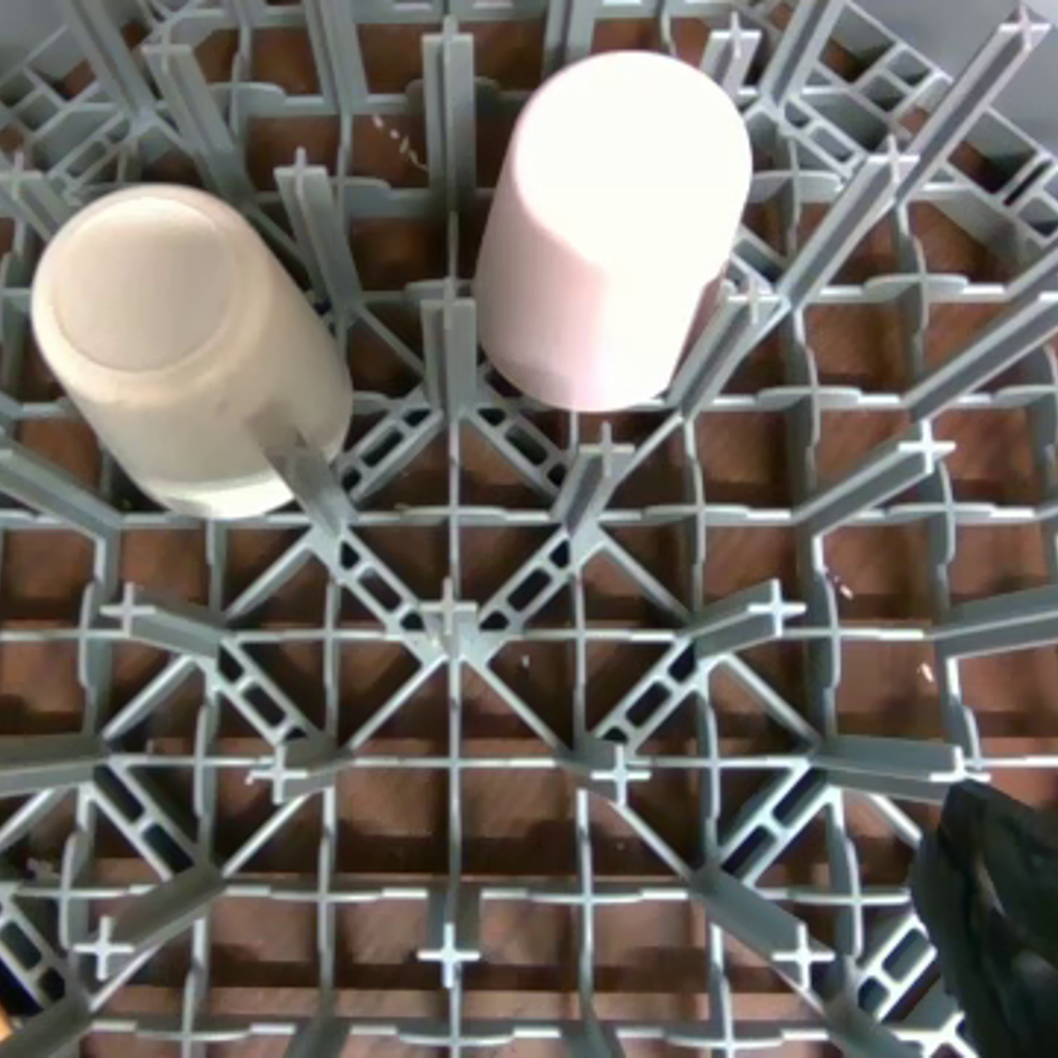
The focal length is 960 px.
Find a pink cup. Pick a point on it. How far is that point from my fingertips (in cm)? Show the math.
Where the fingertips would meet: pixel (436, 874), depth ≈ 9.5 cm
Pink cup: pixel (618, 201), depth ≈ 22.5 cm
Forward = object depth − fingertip depth = 22.5 − 9.5 = 13.0 cm
Right of the fingertips ≈ 4.3 cm
Down from the fingertips ≈ -11.1 cm
Distance = √(forward² + right² + down²) = √(13.0² + 4.3² + (-11.1)²) = 17.6 cm
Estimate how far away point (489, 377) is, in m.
0.314
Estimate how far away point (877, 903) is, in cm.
27.8
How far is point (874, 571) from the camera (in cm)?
30.7
